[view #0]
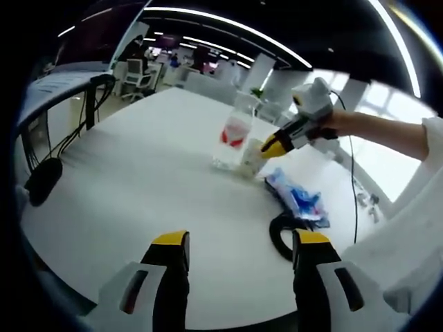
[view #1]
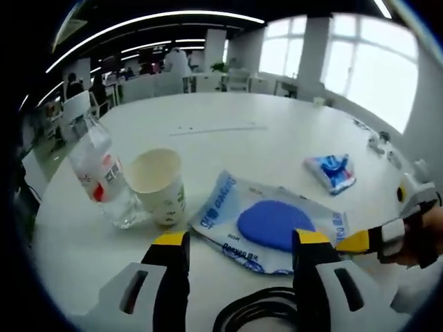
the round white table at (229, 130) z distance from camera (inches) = 16
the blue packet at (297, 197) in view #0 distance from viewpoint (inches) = 12
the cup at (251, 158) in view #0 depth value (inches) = 13
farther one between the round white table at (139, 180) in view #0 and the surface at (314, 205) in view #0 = surface at (314, 205) in view #0
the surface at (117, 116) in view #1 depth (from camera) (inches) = 19
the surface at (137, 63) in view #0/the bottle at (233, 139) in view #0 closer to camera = bottle at (233, 139) in view #0
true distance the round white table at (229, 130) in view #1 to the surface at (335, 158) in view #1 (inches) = 12
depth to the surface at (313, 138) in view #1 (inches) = 17
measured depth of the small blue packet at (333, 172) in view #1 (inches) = 11
